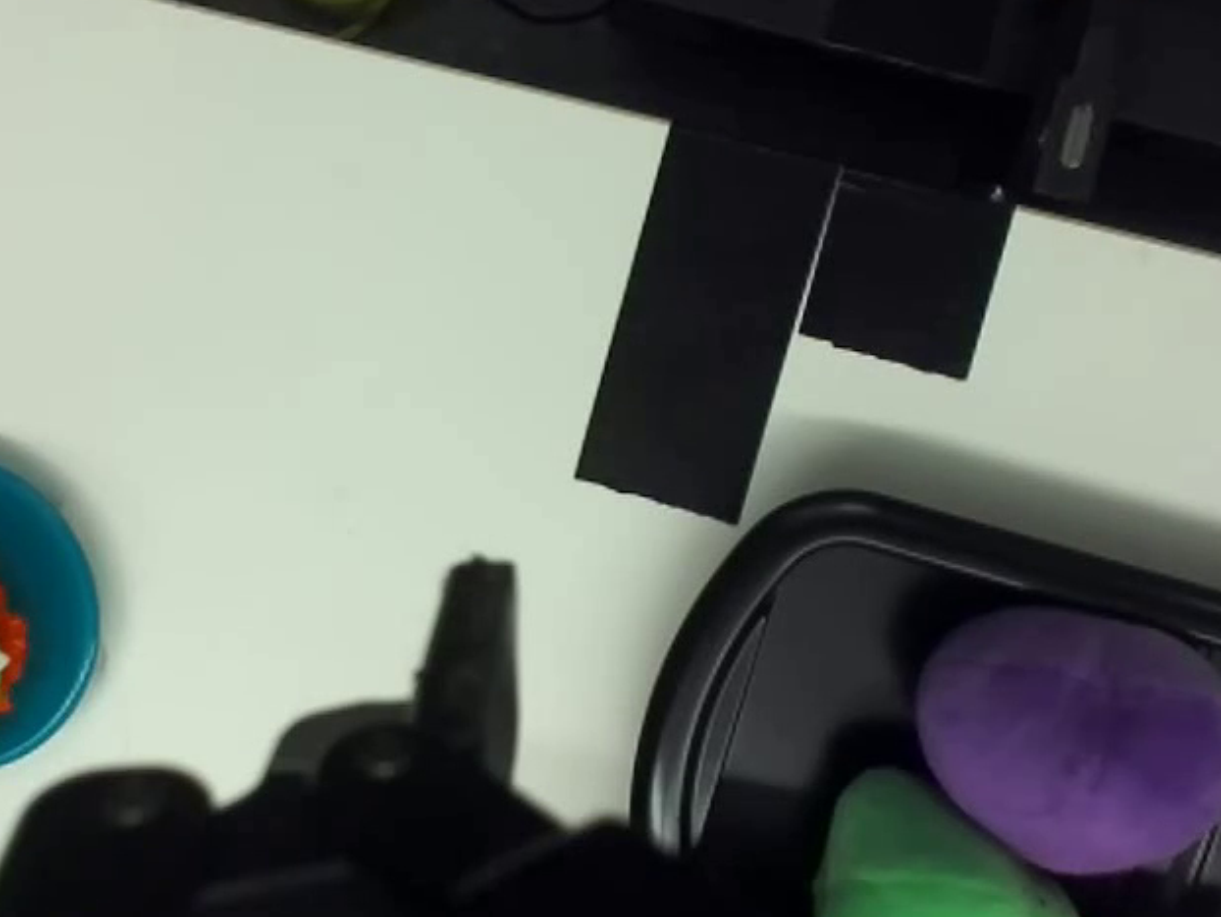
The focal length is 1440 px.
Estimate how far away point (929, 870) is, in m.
0.372
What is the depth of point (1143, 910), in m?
0.427
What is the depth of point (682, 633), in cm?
40.7
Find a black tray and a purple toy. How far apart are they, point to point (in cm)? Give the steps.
Black tray: at (854, 574), depth: about 41.8 cm
Purple toy: at (1080, 715), depth: about 36.1 cm
Difference in the image plane: about 5.6 cm
Depth difference = 41.8 - 36.1 = 5.7 cm
Total distance = sqrt(difference in the image plane^2 + depth difference^2) = sqrt(5.6^2 + 5.7^2) = 8.0 cm
